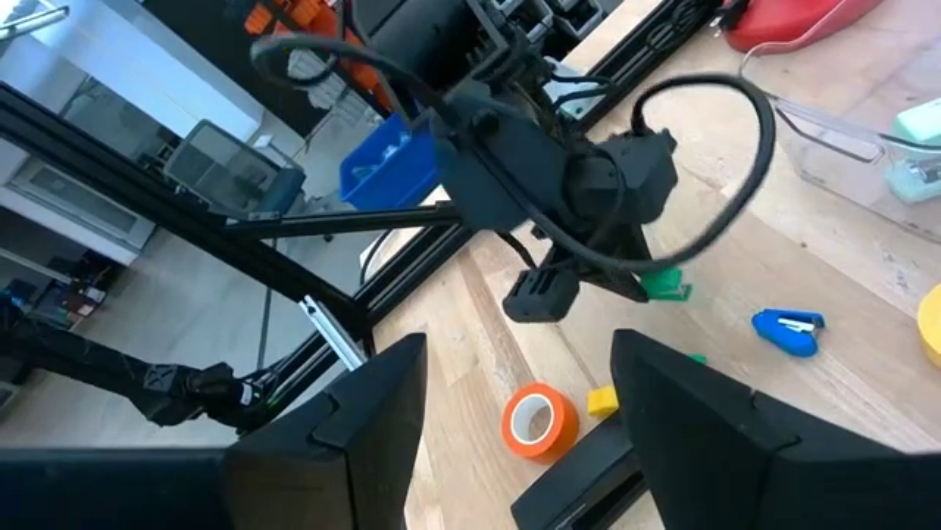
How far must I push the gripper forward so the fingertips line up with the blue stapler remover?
18.2 cm

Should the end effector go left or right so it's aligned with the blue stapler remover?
right

